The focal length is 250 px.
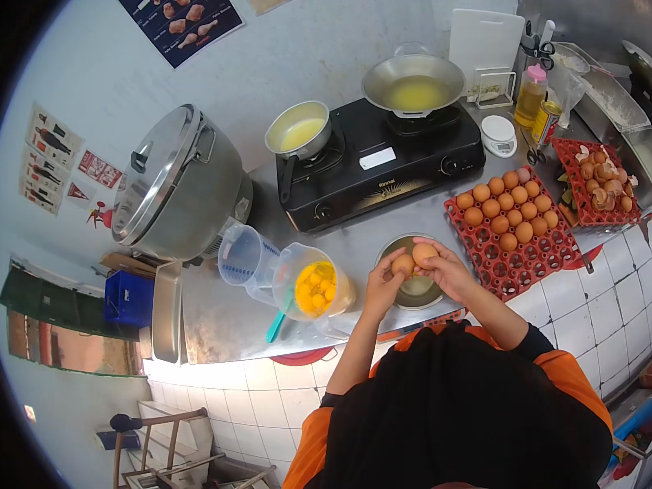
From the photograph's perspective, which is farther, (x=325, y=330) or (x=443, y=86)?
(x=443, y=86)

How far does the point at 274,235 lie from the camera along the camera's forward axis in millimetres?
963

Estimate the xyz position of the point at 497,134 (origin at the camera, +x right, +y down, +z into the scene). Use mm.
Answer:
(501, -335, 565)

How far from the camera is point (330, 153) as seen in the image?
2.238 feet

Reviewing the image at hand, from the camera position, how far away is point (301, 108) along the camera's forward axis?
72.9 centimetres

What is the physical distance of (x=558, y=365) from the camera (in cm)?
23.0

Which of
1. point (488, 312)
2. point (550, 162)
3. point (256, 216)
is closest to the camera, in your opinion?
point (488, 312)

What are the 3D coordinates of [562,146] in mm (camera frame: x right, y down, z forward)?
(656, -289, 427)

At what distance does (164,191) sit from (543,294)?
172.9cm

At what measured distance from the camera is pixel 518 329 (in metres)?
0.316

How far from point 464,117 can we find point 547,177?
318 millimetres

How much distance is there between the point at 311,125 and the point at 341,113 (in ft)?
0.349

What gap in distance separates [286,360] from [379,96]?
97.9 centimetres

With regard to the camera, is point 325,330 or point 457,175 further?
point 457,175

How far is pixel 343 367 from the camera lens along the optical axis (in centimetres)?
43.2

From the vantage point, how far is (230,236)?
64.3 centimetres

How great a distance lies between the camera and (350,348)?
1.432 ft

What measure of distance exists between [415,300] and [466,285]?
0.175 m

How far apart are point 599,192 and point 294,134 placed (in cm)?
86.8

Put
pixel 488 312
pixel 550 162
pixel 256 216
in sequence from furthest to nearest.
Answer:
1. pixel 256 216
2. pixel 550 162
3. pixel 488 312

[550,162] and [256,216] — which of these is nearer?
[550,162]

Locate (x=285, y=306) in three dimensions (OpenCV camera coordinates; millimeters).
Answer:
(-106, 158, 620)

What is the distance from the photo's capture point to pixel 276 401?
150.9 centimetres
